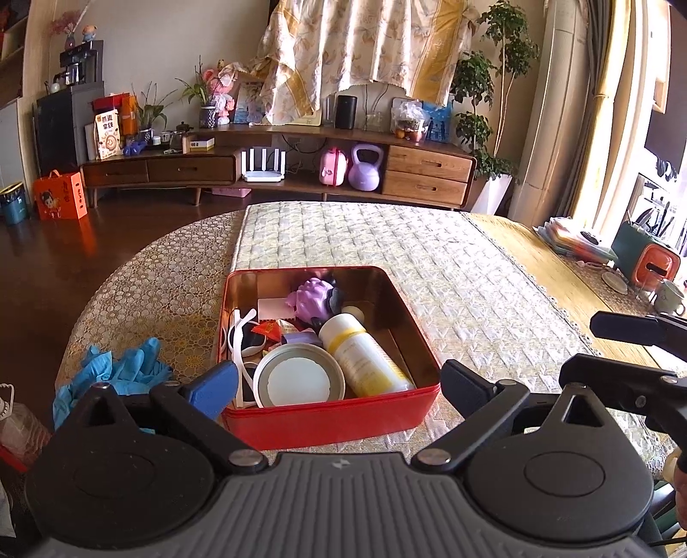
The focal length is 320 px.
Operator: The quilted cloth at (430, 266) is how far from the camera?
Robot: Around 51.8 cm.
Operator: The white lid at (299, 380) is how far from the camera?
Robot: Around 26.0 cm.
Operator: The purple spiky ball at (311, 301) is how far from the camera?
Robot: Around 33.7 cm.
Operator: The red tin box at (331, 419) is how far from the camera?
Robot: Around 22.7 cm.
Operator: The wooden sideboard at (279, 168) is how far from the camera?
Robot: Around 181.1 cm.
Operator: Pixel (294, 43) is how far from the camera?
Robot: Around 141.9 cm.
